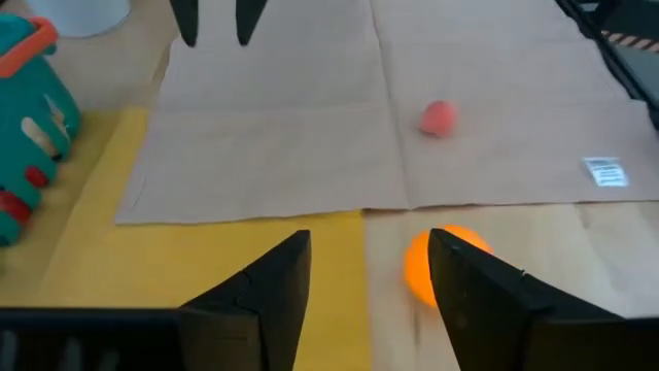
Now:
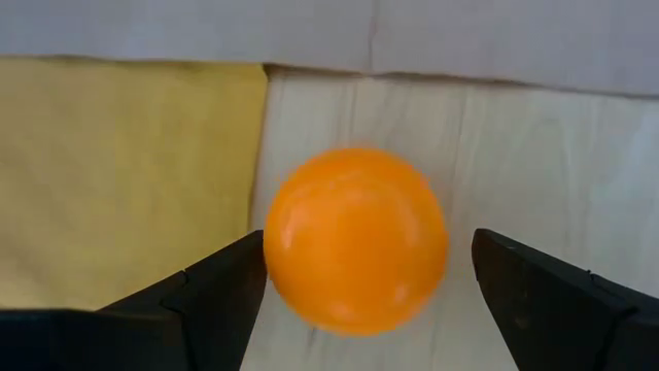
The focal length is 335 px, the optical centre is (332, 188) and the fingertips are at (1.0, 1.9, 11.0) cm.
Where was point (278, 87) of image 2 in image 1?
[367, 222]
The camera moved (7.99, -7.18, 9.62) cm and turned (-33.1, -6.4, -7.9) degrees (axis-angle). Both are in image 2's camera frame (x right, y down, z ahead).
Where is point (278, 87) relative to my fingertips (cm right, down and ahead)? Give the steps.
In image 1: (367, 222)
Lens distortion: small
Corrected for the turn = (367, 222) rotated by (33.1, 6.4, 7.9) degrees = (422, 23)
Disparity in x = 422 - 278 = 144 px
Pixels from centre = 422 - 332 = 90 px
Depth = (focal length * move right - pixels from centre * move ahead) / disparity = (335 * 7.99 - 90 * 9.62) / 144 = (2676.65 - 865.8) / 144 = 1810.85 / 144 = 12.6 cm
Right of the camera = (x - centre x) * depth / focal length = (278 - 332) * 12.6 / 335 = -2.0 cm
Down from the camera = (y - centre y) * depth / focal length = (87 - 188) * 12.6 / 335 = -3.8 cm
From the fingertips = (right, down, depth) - fingertips = (-2.0, -3.8, 12.6) - (1.0, 1.9, 11.0) = (-3.0, -5.7, 1.6) cm
Would closing now pinch that exact spot? no
